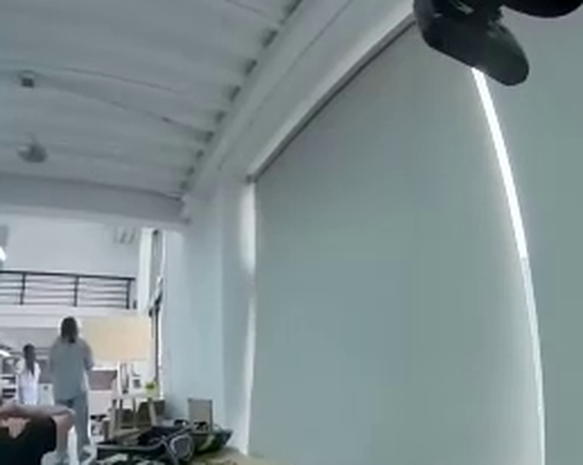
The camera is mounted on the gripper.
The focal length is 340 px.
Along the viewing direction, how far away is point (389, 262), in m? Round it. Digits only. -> 1.26
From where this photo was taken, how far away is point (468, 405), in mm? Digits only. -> 838
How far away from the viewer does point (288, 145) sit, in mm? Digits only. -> 2168
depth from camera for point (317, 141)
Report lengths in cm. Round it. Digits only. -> 189
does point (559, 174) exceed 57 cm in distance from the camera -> Yes
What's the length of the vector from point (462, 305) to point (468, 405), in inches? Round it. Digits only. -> 12
